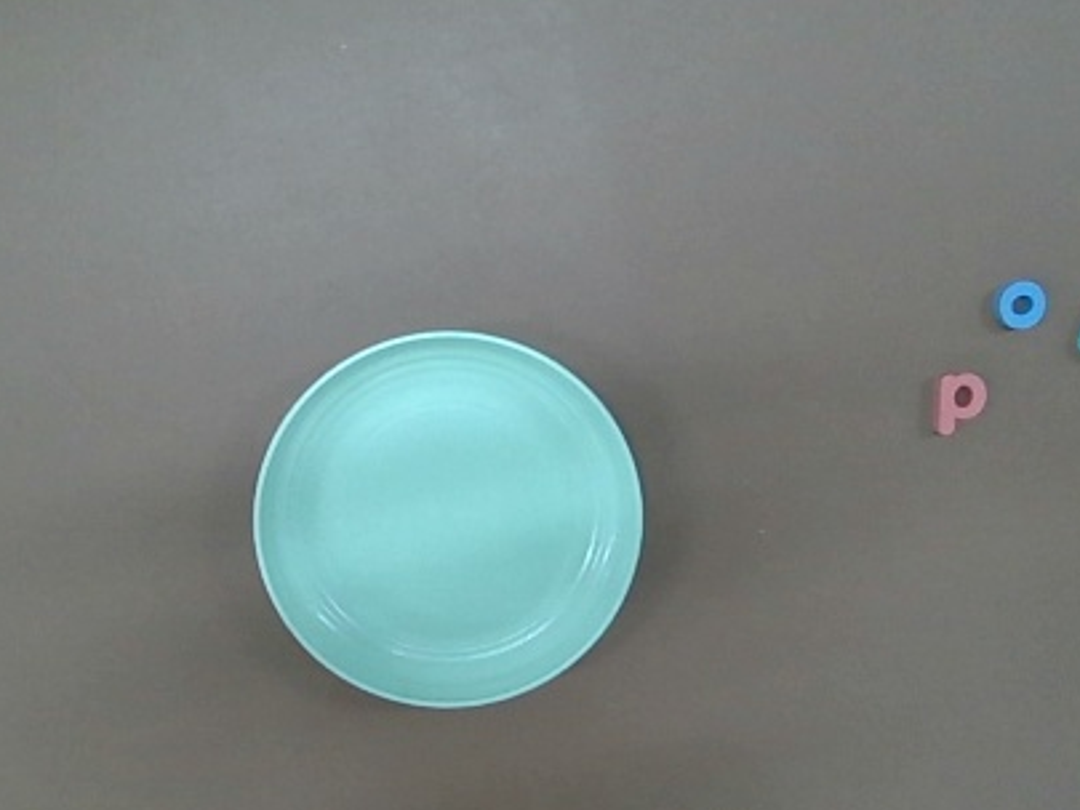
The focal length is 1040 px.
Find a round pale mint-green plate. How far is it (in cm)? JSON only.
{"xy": [449, 496], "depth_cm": 54.7}
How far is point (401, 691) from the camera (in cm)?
54.5
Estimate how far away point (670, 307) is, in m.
0.535
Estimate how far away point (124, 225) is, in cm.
52.0
